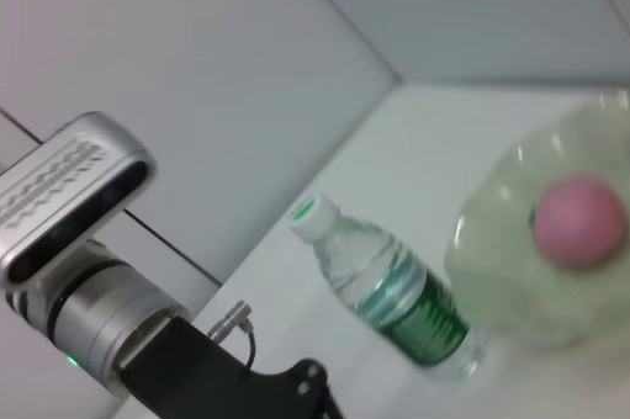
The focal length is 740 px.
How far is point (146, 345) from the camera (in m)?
0.401
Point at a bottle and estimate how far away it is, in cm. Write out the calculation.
Location: (384, 298)
Edges: (360, 318), (415, 253)
Span in the image = √((415 − 360)² + (318 − 253)²) = 85 px
Real span ≈ 5.8 cm
Distance = focal length × real span ÷ span in the image = 740 × 5.8 ÷ 85 = 50.5 cm
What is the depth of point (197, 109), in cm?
88.5
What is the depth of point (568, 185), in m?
0.515
